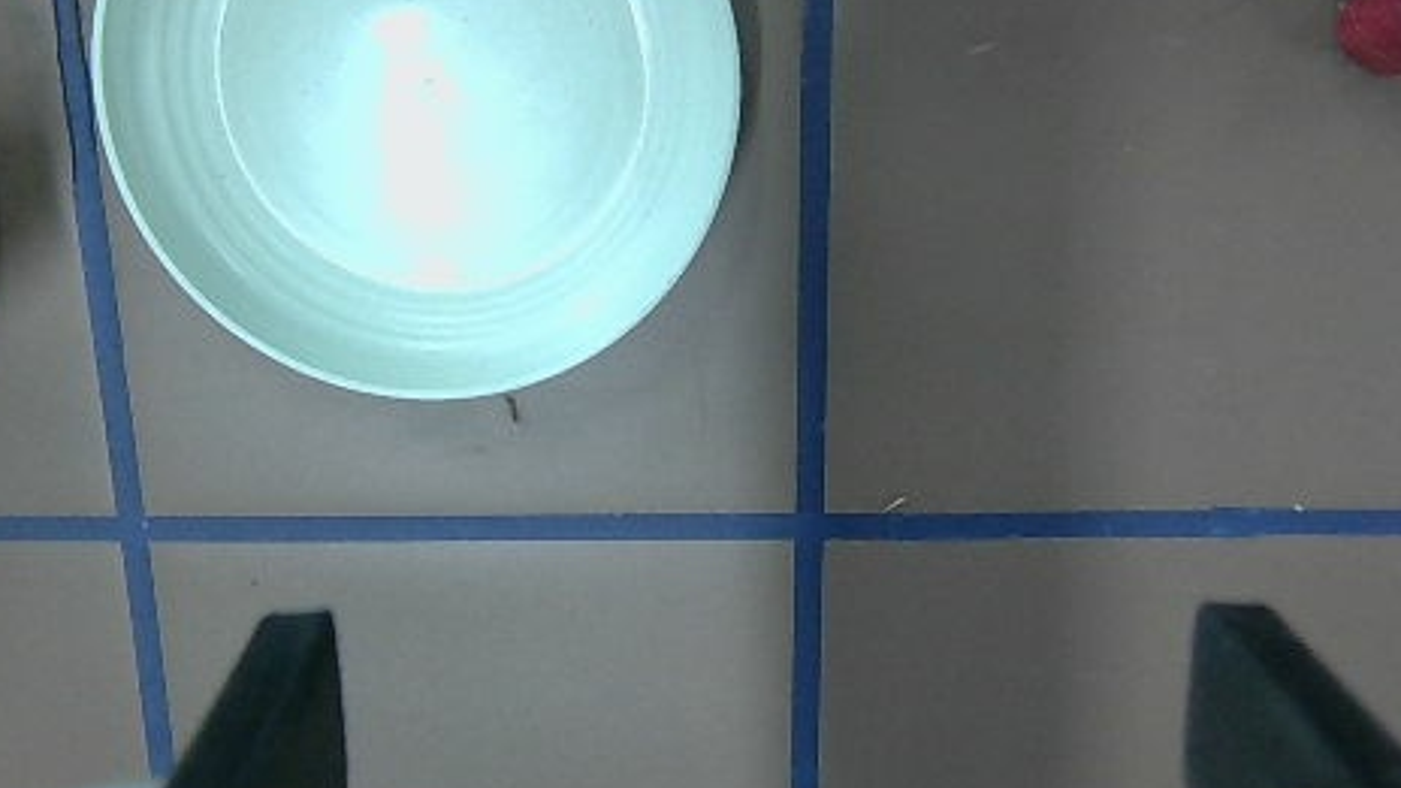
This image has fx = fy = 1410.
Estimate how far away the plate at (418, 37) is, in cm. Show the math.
True size ≈ 19.5 cm
Edges: (95, 70), (738, 70)
Size in pixels = 738 − 95 = 643 px
Depth = focal length × true size ÷ size in pixels = 1410 × 19.5 ÷ 643 = 42.8 cm
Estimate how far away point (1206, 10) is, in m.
0.438
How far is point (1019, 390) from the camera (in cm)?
47.3
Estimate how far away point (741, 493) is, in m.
0.487
